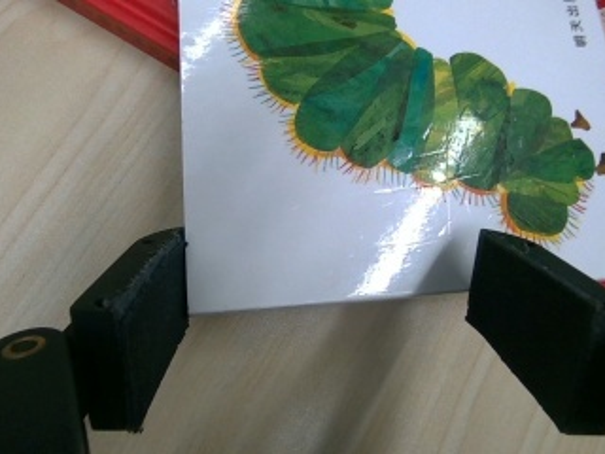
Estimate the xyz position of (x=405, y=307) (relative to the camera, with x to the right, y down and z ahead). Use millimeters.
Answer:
(32, 25, 128)

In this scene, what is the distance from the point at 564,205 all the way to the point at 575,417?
0.207 ft

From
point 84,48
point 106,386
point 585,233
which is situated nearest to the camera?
point 106,386

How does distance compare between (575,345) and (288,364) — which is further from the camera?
(288,364)

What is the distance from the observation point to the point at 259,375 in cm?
11.7

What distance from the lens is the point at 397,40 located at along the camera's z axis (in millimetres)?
118

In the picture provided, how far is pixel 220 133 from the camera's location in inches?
4.34

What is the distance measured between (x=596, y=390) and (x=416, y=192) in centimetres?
5.9

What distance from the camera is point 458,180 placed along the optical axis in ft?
0.37

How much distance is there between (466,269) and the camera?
93 mm

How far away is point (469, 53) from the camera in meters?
0.12

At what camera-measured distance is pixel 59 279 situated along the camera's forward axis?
0.371 feet

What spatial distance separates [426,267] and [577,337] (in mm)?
39

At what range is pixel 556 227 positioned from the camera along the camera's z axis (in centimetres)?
10.1

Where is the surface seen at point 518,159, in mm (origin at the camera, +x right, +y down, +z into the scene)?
(60, -19, 114)

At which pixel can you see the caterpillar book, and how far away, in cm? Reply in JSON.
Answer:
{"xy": [422, 142], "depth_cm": 11.3}

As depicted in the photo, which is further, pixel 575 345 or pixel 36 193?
pixel 36 193
